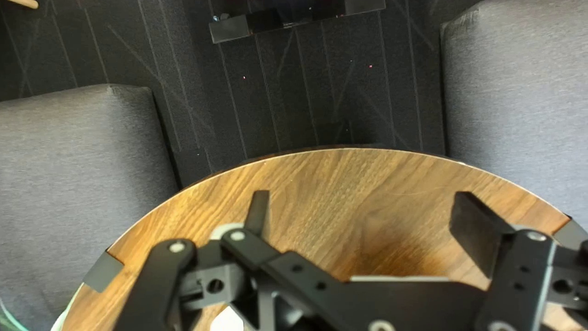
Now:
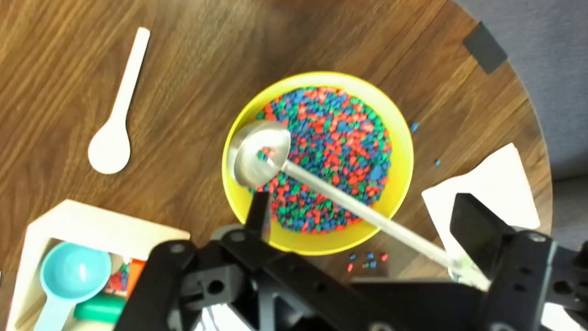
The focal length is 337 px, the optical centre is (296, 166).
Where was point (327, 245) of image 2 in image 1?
out of view
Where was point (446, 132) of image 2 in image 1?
hidden
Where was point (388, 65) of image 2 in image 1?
hidden
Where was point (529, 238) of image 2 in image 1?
on the gripper
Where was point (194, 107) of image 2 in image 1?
hidden
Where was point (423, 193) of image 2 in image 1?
out of view
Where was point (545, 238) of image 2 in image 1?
on the gripper
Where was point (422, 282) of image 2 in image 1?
on the gripper
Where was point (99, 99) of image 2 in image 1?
hidden
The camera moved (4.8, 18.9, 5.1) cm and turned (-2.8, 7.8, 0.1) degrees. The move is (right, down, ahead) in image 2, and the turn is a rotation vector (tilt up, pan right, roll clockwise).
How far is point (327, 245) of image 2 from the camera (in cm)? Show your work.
In image 1: out of view, so can't triangulate
Depth ≈ 33.6 cm
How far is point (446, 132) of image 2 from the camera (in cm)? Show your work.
In image 1: hidden, so can't triangulate
Depth ≈ 37.8 cm
